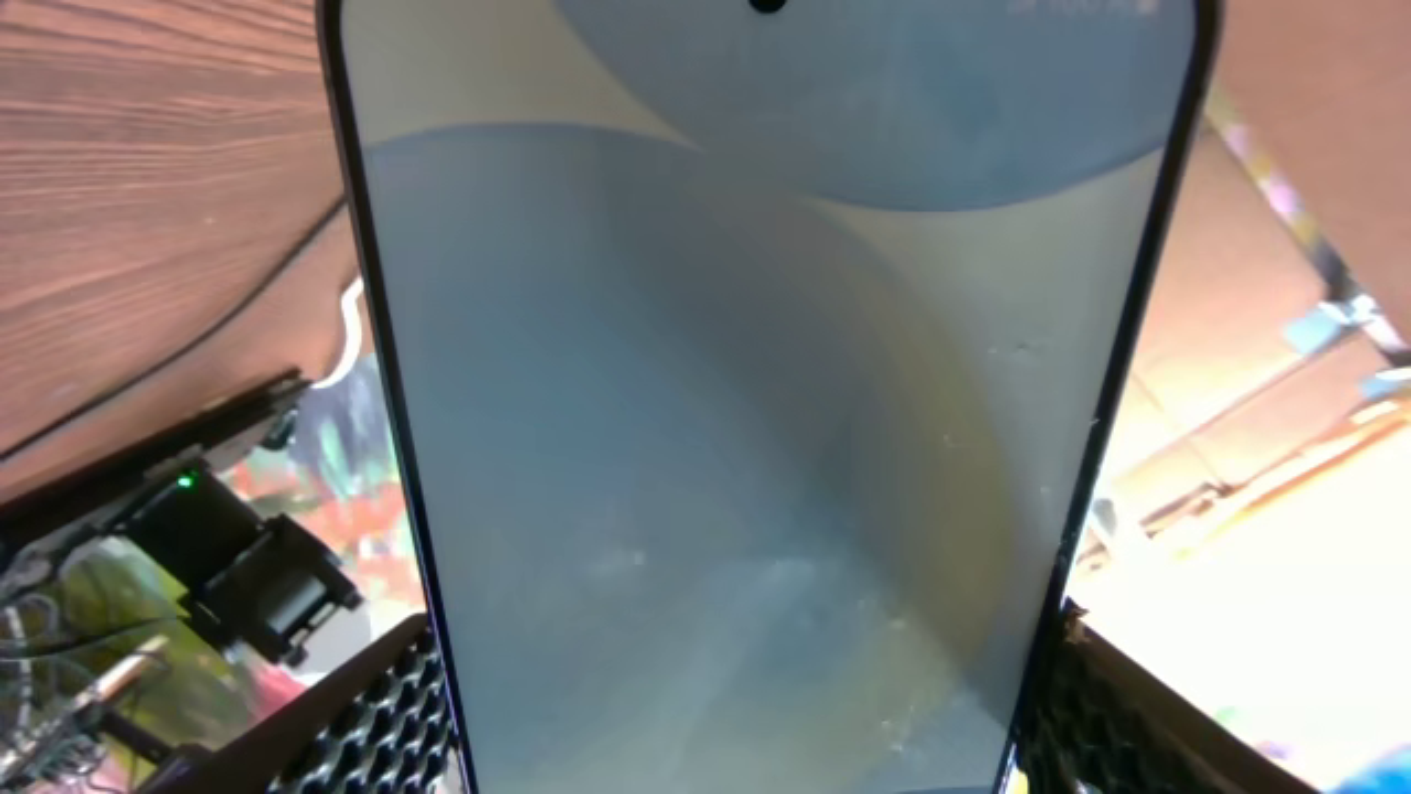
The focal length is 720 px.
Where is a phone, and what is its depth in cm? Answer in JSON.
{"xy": [761, 228], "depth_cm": 6.2}
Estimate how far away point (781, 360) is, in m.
0.067
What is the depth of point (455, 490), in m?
0.074
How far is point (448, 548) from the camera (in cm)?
7.7
